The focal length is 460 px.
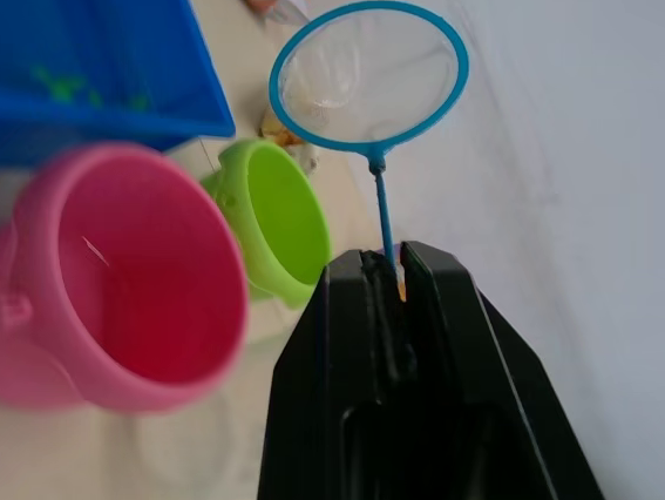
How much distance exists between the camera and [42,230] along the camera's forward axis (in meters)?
0.15

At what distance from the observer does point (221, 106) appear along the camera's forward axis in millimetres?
296

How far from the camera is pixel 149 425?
0.832 feet

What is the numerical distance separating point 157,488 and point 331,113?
0.22 metres

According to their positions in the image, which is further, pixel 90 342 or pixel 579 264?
pixel 579 264

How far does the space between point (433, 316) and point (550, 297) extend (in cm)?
81.1

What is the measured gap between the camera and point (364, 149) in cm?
17.0

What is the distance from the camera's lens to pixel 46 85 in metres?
0.26

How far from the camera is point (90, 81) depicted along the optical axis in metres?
0.29

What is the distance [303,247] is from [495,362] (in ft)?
1.02

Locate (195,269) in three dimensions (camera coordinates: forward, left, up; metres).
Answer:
(0.243, 0.073, -0.010)

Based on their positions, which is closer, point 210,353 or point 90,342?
point 90,342

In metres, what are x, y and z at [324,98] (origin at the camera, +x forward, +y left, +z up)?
(0.175, 0.003, 0.058)

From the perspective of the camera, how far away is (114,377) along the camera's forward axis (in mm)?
155

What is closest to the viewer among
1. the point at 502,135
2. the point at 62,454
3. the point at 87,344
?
the point at 87,344

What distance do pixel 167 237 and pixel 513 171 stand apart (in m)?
0.63

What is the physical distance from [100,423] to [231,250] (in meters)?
0.11

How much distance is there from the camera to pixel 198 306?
0.24 meters

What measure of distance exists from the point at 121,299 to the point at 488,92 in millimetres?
644

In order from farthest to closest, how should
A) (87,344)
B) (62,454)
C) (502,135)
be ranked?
(502,135), (62,454), (87,344)

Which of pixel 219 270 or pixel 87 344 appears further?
pixel 219 270

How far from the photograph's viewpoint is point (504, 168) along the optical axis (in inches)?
29.15

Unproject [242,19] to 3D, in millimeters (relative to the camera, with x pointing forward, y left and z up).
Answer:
(546, 109, 277)
